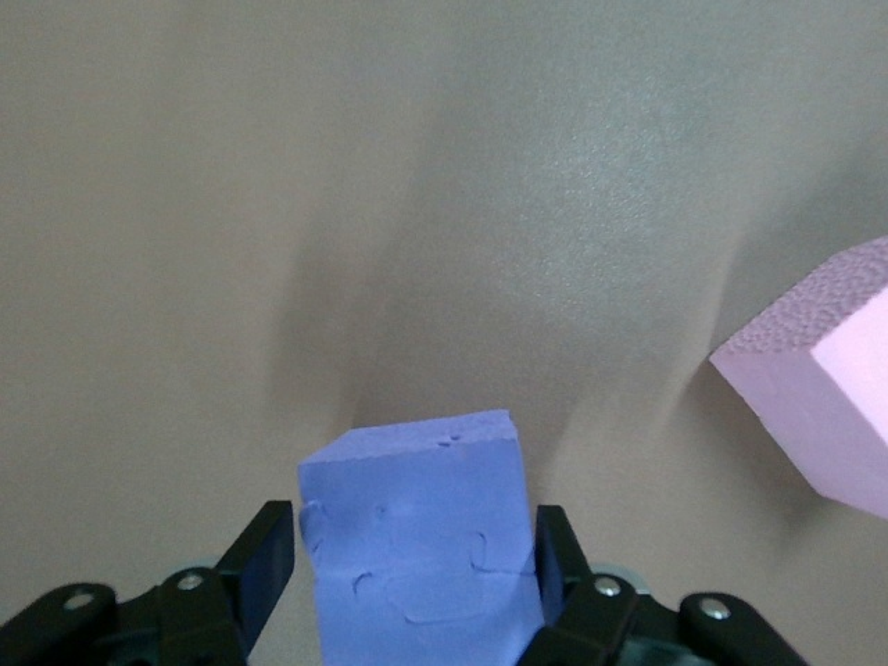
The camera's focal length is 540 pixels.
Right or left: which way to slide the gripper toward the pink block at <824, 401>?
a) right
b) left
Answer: a
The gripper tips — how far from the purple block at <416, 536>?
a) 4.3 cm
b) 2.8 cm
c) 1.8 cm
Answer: b
